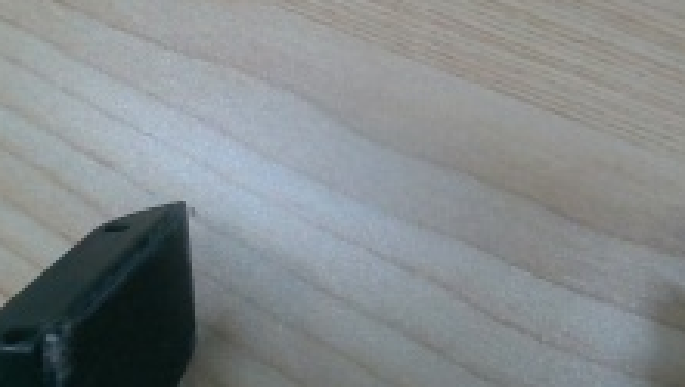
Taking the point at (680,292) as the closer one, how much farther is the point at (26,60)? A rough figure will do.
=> 0.03 meters
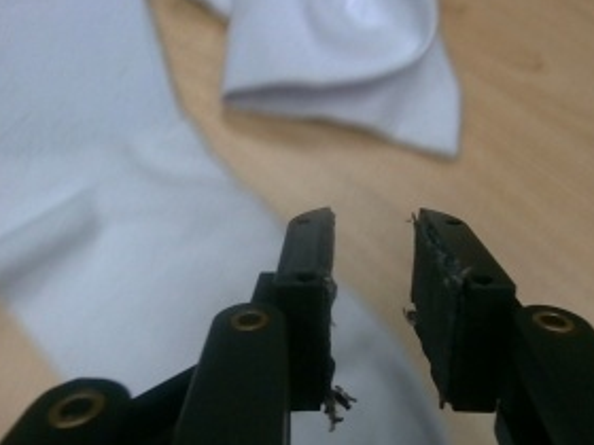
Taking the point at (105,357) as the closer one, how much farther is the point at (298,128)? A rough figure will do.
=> 0.04 meters
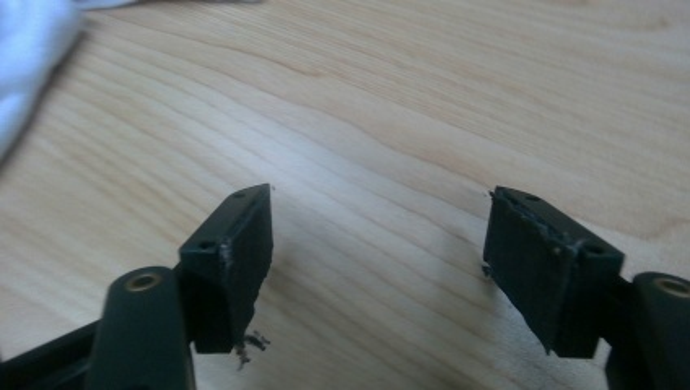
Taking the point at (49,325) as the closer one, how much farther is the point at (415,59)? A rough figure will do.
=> 0.04 meters
